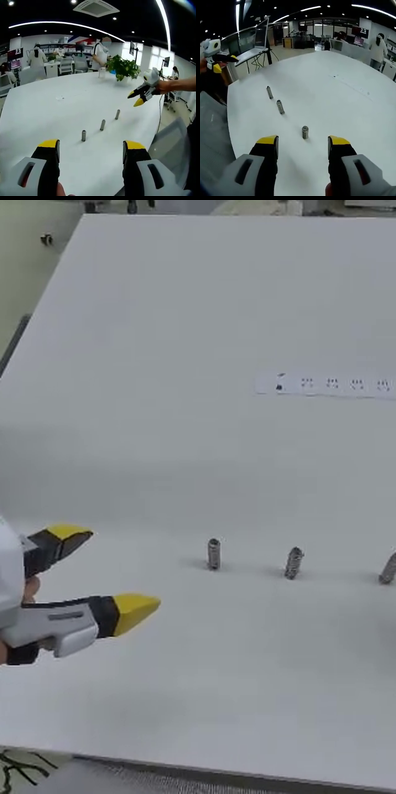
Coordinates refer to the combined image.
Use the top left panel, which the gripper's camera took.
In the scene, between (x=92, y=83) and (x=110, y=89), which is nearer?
(x=110, y=89)

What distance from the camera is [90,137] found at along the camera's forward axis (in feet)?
1.057

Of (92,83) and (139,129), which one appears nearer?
(139,129)

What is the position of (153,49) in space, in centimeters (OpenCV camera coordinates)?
(365.1, -316.3, 408.3)

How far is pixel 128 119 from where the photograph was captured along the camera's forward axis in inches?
17.87

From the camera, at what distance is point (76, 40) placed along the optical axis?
5.058m

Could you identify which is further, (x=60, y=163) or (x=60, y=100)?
(x=60, y=100)

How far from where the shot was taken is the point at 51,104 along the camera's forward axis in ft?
1.598

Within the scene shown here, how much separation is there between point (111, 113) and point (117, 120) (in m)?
0.068

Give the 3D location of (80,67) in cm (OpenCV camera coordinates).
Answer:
(-47.0, -85.7, 224.9)

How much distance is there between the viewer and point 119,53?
18.494 ft

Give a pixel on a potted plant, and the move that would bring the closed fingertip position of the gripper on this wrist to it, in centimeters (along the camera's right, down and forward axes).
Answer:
(123,67), offset (26.2, -36.7, 69.5)

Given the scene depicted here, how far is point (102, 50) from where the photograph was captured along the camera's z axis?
1563 millimetres

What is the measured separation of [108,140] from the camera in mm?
317

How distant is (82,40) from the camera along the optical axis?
5.245 meters

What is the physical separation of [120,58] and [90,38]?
625.4 centimetres

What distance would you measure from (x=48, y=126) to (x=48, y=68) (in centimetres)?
280.8

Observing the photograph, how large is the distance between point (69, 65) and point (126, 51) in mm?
4351
